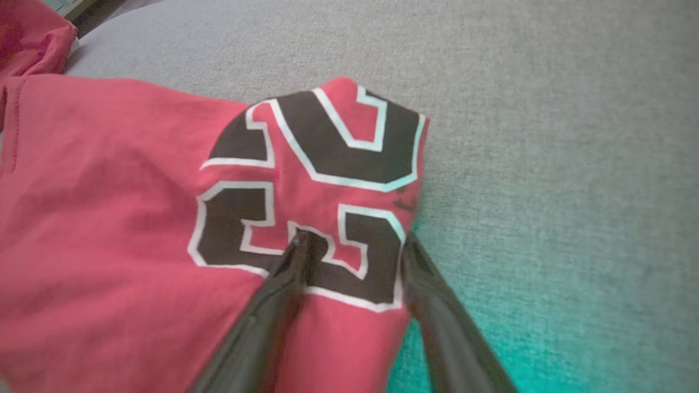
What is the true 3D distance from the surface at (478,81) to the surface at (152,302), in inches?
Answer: 6.3 in
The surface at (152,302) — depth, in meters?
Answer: 0.084 m
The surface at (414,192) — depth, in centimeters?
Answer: 9.2 cm
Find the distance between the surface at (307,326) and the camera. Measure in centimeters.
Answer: 8.6 cm
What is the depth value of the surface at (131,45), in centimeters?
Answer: 27.7 cm
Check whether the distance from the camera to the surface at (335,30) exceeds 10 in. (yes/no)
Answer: No
